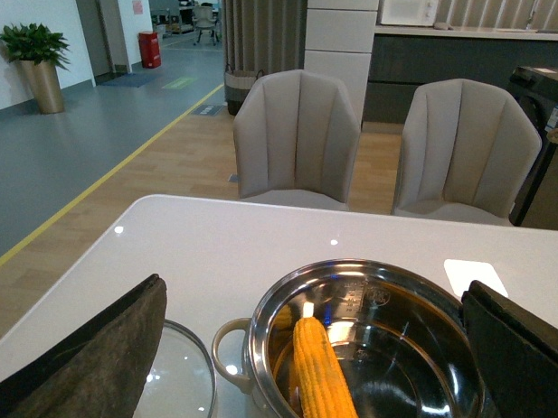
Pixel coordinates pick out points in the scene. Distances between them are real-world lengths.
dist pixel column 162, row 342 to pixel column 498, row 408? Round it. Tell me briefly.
Looks like 49 centimetres.
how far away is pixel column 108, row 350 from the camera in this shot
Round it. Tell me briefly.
It's 7 centimetres away.
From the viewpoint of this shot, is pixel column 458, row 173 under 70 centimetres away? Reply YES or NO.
NO
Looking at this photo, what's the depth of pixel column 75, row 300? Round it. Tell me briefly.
57 centimetres.
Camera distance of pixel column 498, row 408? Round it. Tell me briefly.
9 centimetres from the camera.
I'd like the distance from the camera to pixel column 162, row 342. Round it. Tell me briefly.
Roughly 50 centimetres from the viewpoint.
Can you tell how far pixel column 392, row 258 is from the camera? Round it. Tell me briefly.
Approximately 69 centimetres.
